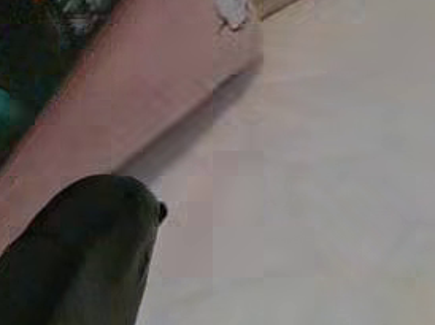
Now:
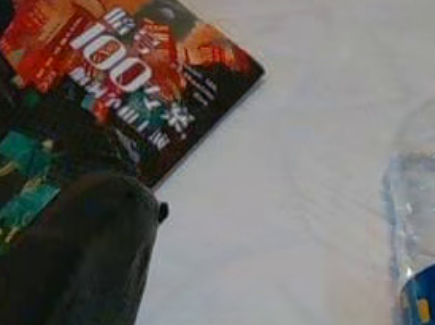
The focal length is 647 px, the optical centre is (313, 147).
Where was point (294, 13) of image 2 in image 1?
[379, 153]
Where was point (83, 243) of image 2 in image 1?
on the gripper
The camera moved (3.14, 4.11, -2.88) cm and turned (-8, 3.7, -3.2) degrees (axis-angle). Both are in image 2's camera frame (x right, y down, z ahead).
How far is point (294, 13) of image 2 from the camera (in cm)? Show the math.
Same point in image 1: (379, 153)
Lens distortion: small
Without the rotation = (379, 153) rotated by (8, -3.7, 3.2) degrees = (339, 65)
Disparity in y = 65 − 13 = 52 px
Pixels from centre = 65 − 147 = -82 px
Depth = (focal length × move down − pixels from centre × move ahead) / disparity = (647 × 4.11 − (-82) × (-2.88)) / 52 = (2659.17 − 236.16) / 52 = 2423.01 / 52 = 46.6 cm
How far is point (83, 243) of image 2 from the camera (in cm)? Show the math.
Same point in image 1: it moves with the camera, so can't triangulate
Depth ≈ 7.5 cm
